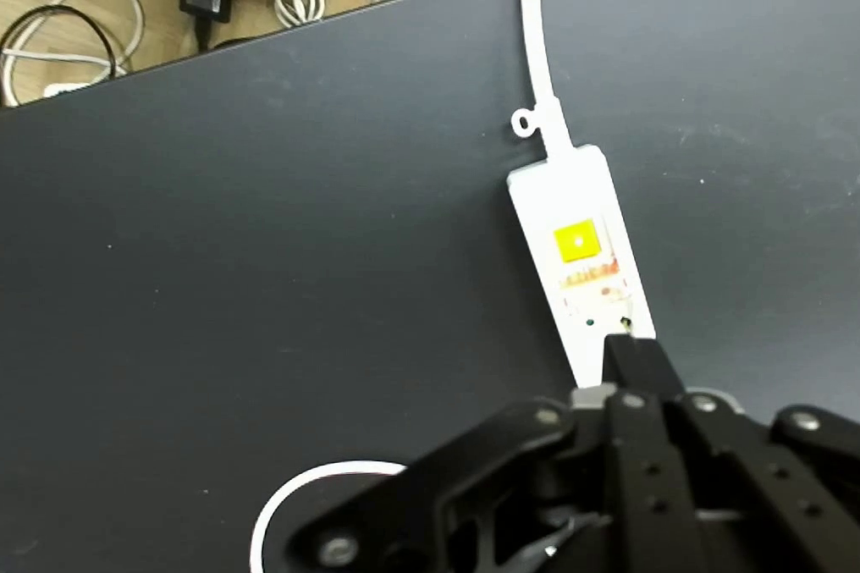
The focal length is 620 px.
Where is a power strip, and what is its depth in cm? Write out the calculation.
Position in the image: (576, 305)
Edges: (541, 282), (631, 250)
Apparent size = √((631 - 541)² + (282 - 250)²) = 96 px
Real size ≈ 4.9 cm
Distance = focal length · real size / apparent size = 620 · 4.9 / 96 = 31.6 cm
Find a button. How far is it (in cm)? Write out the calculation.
Position in the image: (576, 241)
Edges: (558, 248), (598, 235)
Apparent size = √((598 - 558)² + (248 - 235)²) = 42 px
Real size ≈ 2.1 cm
Distance = focal length · real size / apparent size = 620 · 2.1 / 42 = 31.0 cm
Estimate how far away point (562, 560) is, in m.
0.088
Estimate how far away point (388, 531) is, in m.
0.089
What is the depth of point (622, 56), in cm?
32.1
